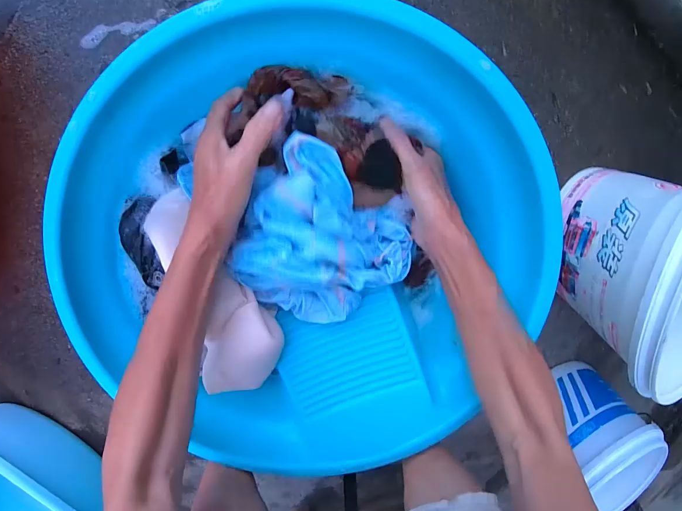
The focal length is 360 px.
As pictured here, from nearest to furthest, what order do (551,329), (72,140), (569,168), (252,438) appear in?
1. (72,140)
2. (252,438)
3. (569,168)
4. (551,329)

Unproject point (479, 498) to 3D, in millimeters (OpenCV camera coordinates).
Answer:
(134, 217, 254)

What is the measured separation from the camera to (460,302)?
1.027 ft

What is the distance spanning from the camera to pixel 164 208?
325 millimetres

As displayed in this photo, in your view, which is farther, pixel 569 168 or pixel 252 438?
pixel 569 168

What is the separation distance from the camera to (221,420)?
0.37 metres

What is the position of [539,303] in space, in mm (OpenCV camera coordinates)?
(199, 42, 315)

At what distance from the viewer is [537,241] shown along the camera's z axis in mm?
300

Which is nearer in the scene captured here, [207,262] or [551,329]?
[207,262]

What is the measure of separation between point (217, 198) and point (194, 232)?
0.03 meters

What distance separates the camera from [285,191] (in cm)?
27.7

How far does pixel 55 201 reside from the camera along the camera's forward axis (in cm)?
23.8

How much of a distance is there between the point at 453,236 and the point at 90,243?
34.3cm

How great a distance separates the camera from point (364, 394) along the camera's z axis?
37.3cm

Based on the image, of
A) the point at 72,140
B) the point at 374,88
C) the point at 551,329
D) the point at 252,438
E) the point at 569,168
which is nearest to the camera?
the point at 72,140

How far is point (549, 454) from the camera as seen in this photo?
219 millimetres

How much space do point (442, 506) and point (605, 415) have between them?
0.37 m

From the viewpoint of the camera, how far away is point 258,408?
0.38 metres

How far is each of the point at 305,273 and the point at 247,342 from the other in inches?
3.49

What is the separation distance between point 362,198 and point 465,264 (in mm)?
108

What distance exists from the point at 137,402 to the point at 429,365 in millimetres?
317

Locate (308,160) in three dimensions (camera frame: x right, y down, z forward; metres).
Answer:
(-0.025, -0.077, 0.285)
